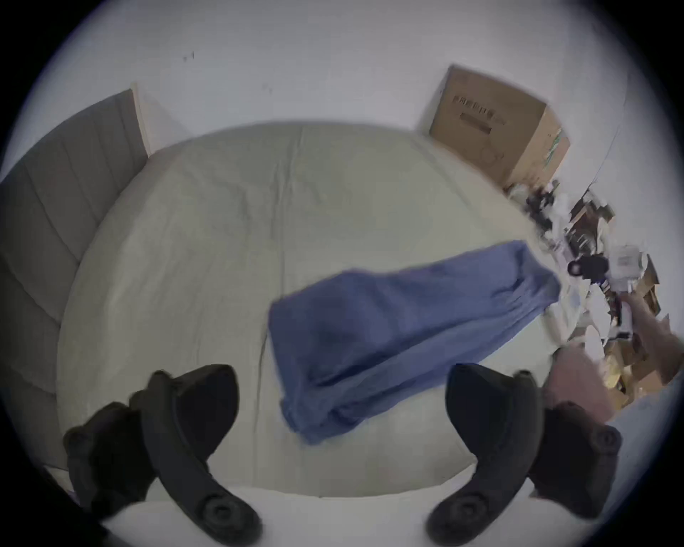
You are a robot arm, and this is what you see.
<question>Tell me the distance from the viewpoint to the point at (504, 188). (Unit: centimeters) Just the number.</question>
<answer>66.0</answer>
<question>What distance is the point at (499, 159) from the camera at? (Unit: centimeters) Just the number.</question>
<answer>62.9</answer>
<question>Quick one: depth of the point at (312, 445)? (Unit: centimeters) Just the number.</question>
<answer>15.8</answer>
<question>Need depth of the point at (383, 199) from the camera. (Unit: centimeters) Just the number.</question>
<answer>41.6</answer>
<question>Quick one: depth of the point at (446, 237)? (Unit: centimeters) Just the number.</question>
<answer>38.1</answer>
<question>is the point at (211, 253) more distant from the lens than the point at (294, 331)</question>
<answer>yep</answer>
<question>Please compute the straight-line distance between the point at (294, 331) and the point at (499, 159). (Unit: centimeters) Just the number.</question>
<answer>103.8</answer>
